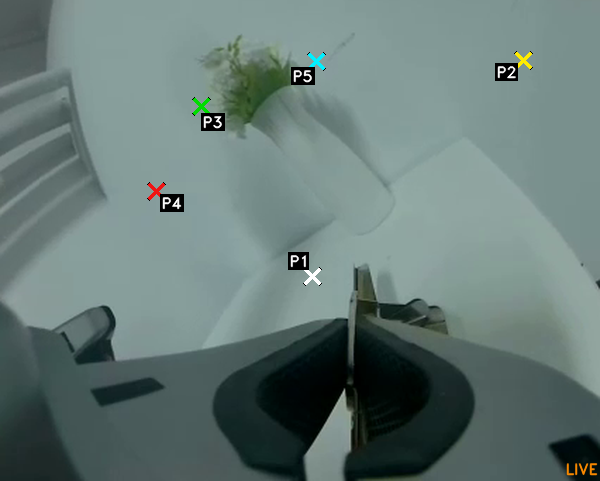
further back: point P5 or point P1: point P1
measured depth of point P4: 73 centimeters
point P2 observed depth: 13 centimeters
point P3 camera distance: 43 centimeters
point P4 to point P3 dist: 43 centimeters
